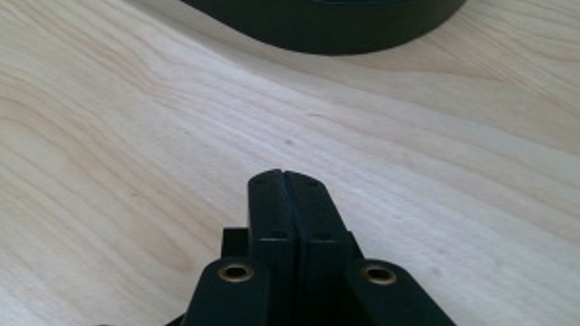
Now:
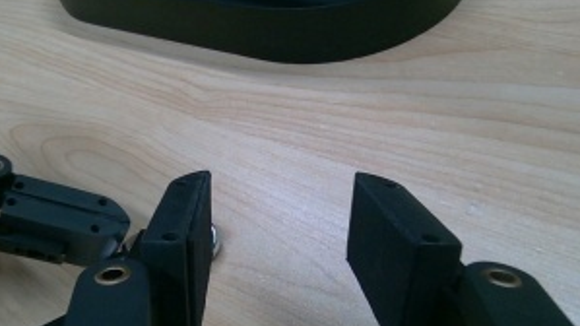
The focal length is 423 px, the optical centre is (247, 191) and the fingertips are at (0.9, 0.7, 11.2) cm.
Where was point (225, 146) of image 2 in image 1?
[190, 150]
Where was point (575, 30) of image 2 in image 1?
[567, 72]
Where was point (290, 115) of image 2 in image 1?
[264, 120]
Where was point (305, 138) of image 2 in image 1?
[280, 156]
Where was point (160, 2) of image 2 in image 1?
out of view
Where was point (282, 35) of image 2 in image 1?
[268, 17]
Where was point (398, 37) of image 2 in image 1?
[394, 41]
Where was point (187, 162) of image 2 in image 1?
[144, 162]
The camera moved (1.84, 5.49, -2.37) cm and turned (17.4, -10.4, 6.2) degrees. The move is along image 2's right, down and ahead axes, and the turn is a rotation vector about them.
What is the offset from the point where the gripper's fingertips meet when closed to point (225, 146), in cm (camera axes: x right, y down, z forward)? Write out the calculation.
Match in image 1: (190, 150)
Lens distortion: small
With the camera's turn undone = (190, 150) rotated by (-17.4, 10.4, -6.2) degrees = (270, 282)
Shift in y = 282 - 146 = 136 px
Pixels from centre = 282 - 191 = 91 px
Depth = (focal length * move down - pixels from centre * move ahead) / shift = (423 * 5.49 - 91 * (-2.37)) / 136 = (2322.27 - (-215.67)) / 136 = 2537.94 / 136 = 18.7 cm
Right of the camera = (x - centre x) * depth / focal length = (225 - 247) * 18.7 / 423 = -1.0 cm
Down from the camera = (y - centre y) * depth / focal length = (146 - 191) * 18.7 / 423 = -2.0 cm
From the fingertips = (right, down, depth) - fingertips = (-1.0, -2.0, 18.7) - (0.9, 0.7, 11.2) = (-1.9, -2.7, 7.5) cm
Between the fingers? no
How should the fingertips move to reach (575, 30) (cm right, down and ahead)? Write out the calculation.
Match in image 1: (567, 72)
Lens distortion: small
With the camera's turn undone = (567, 72) rotated by (-17.4, 10.4, -6.2) degrees = (674, 153)
Shift in y = 153 - 30 = 123 px
Pixels from centre = 153 - 191 = -38 px
Depth = (focal length * move down - pixels from centre * move ahead) / shift = (423 * 5.49 - (-38) * (-2.37)) / 123 = (2322.27 - 90.06) / 123 = 2232.21 / 123 = 18.1 cm
Right of the camera ~ 14.2 cm
Down from the camera ~ -7.0 cm
From the fingertips = (right, down, depth) - fingertips = (14.2, -7.0, 18.1) - (0.9, 0.7, 11.2) = (13.3, -7.7, 6.9) cm
Between the fingers? no
